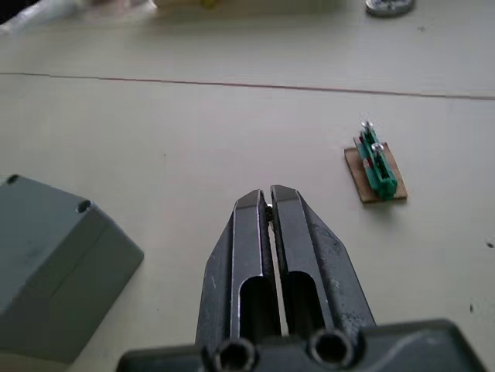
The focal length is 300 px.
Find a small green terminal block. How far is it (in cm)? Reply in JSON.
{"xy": [382, 180], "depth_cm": 15.9}
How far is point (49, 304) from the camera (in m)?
0.13
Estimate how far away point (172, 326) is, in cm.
15.2
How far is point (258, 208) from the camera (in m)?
0.09
